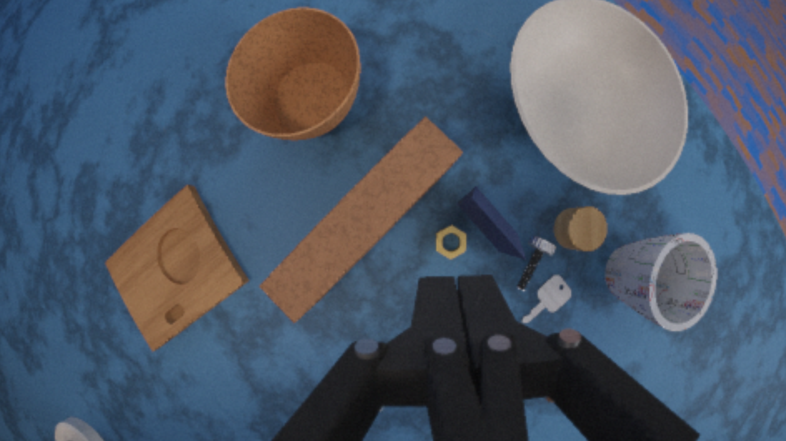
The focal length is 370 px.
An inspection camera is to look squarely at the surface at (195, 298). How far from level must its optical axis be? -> 90°
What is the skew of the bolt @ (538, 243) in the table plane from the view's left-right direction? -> 62°
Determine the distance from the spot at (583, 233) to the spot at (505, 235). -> 0.070 m
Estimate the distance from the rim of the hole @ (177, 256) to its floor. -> 0.006 m
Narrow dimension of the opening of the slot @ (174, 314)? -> 0.010 m
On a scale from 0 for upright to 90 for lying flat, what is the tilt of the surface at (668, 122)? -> 33°
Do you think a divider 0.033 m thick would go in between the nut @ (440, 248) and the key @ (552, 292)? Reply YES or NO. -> YES
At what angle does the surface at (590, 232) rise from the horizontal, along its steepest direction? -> 0°
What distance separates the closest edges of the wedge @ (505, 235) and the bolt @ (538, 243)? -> 0.008 m
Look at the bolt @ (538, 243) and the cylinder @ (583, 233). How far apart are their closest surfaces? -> 0.007 m
